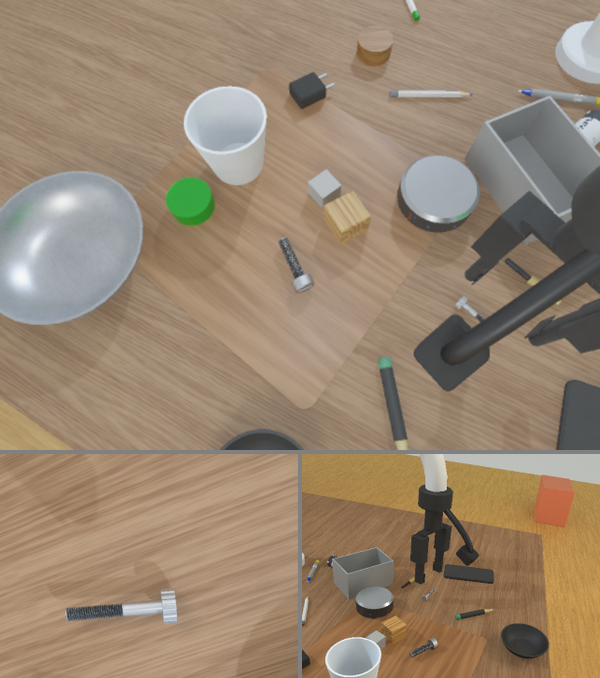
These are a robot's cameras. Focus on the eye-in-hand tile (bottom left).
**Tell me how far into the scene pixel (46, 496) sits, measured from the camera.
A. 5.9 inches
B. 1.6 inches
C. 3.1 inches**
A

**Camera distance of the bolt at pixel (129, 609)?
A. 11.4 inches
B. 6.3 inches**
B

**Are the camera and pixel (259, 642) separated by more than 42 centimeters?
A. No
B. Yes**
A

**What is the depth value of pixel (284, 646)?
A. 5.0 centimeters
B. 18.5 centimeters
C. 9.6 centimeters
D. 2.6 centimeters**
B

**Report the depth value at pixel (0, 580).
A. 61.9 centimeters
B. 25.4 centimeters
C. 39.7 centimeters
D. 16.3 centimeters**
D

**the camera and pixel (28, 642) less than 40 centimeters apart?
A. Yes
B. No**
A

